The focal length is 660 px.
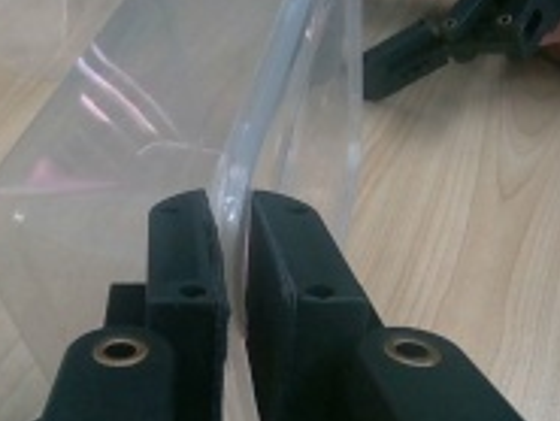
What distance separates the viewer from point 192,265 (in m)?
0.09

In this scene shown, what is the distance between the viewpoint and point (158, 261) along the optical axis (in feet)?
0.28

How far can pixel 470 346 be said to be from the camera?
0.24m

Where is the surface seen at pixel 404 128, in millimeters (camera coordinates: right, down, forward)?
(54, -36, 308)

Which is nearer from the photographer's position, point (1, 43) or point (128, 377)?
point (128, 377)

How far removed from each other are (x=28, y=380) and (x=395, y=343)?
154mm

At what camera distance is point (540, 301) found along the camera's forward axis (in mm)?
257

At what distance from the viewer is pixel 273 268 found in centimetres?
8.7

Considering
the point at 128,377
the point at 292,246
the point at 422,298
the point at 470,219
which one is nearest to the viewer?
the point at 128,377

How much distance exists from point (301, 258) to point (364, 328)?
13 millimetres

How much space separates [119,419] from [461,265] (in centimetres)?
21.7

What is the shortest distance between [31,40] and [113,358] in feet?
0.79

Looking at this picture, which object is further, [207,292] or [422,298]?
[422,298]

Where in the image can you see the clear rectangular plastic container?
[177,122]

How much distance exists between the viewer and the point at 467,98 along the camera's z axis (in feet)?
1.08

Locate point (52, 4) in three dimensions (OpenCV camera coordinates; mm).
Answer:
(-94, -86, 263)

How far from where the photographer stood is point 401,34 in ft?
0.96

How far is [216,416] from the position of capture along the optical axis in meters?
0.08
